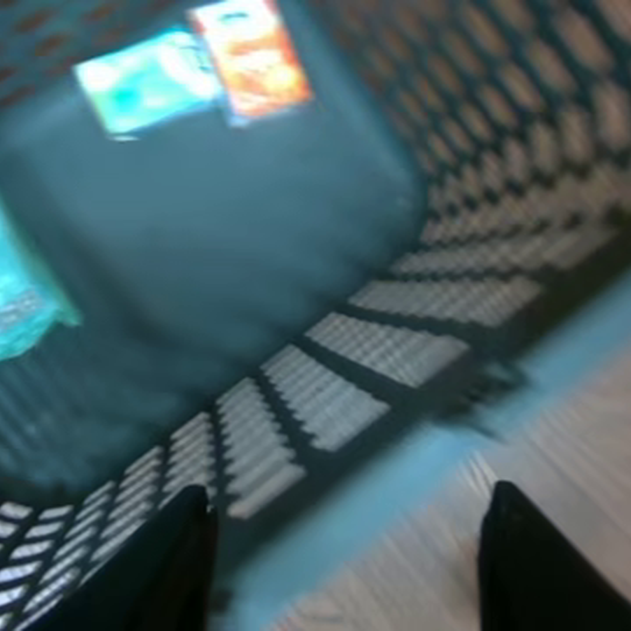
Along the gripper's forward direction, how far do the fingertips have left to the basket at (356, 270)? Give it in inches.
11.9 in
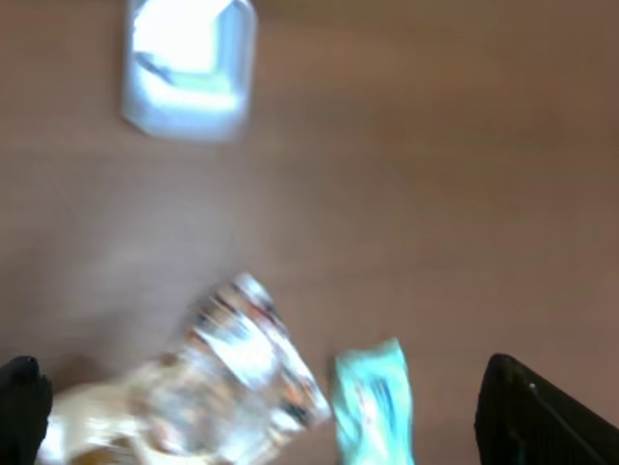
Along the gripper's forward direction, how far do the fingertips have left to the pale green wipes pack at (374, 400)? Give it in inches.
10.6 in
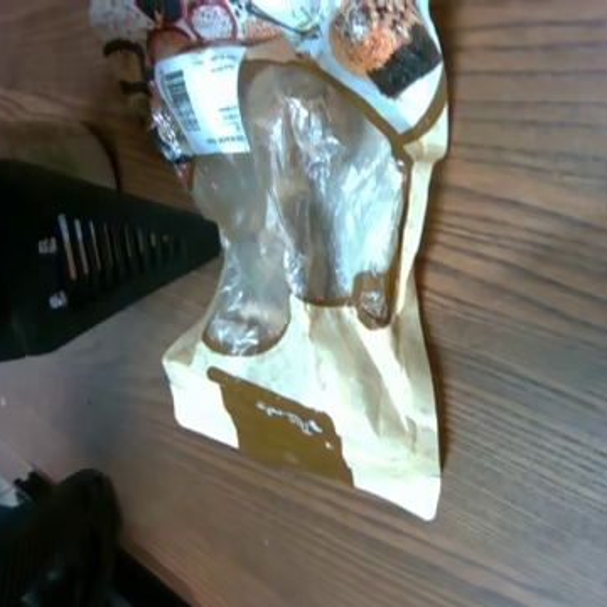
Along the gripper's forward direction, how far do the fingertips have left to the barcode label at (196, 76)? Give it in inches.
6.2 in
